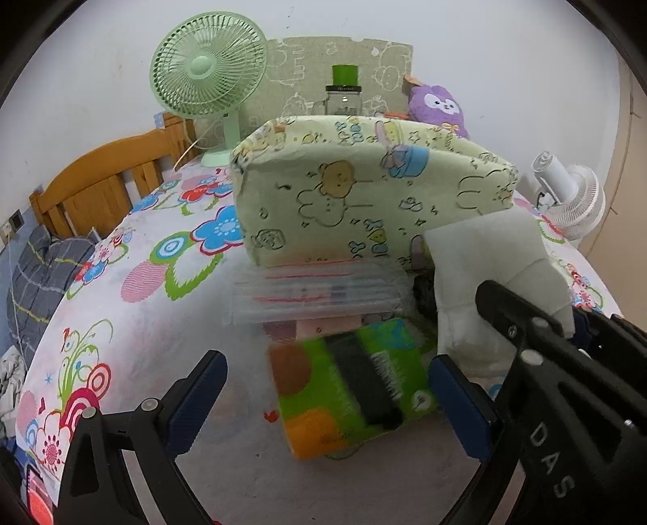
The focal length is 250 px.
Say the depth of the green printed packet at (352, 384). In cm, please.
about 9.8 centimeters

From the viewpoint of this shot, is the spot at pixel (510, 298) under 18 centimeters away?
yes

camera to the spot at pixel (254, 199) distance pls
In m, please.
about 0.134 meters

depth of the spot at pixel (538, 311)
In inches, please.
about 2.7 inches

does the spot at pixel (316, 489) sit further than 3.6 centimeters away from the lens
yes

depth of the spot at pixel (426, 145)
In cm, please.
about 24.3 centimeters

